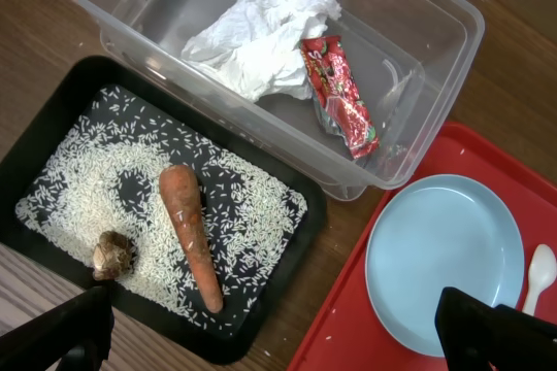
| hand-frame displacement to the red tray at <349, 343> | right 7.5 centimeters, then down 22.5 centimeters, then forward 16.7 centimeters |
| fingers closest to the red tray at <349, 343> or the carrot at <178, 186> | the carrot |
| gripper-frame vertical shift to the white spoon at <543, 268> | down 17.4 centimeters |
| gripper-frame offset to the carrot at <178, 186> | left 8.9 centimeters, then down 6.2 centimeters, then forward 20.3 centimeters |
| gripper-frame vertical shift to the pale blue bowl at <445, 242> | down 14.5 centimeters |
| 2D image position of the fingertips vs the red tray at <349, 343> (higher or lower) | higher |
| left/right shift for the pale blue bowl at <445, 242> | right 18.5 centimeters |
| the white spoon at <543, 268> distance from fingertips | 41.1 centimeters |
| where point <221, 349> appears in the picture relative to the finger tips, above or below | below |
